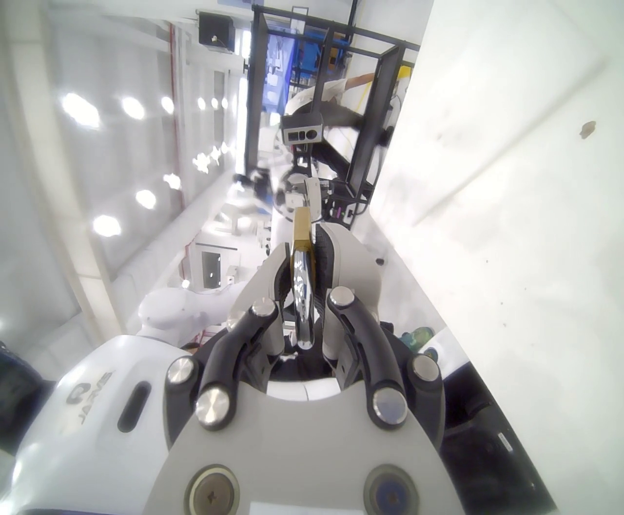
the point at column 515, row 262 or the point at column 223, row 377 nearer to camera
point at column 223, row 377

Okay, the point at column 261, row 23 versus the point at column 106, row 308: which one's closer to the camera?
point at column 261, row 23

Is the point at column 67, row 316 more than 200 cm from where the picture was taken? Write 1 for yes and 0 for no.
1

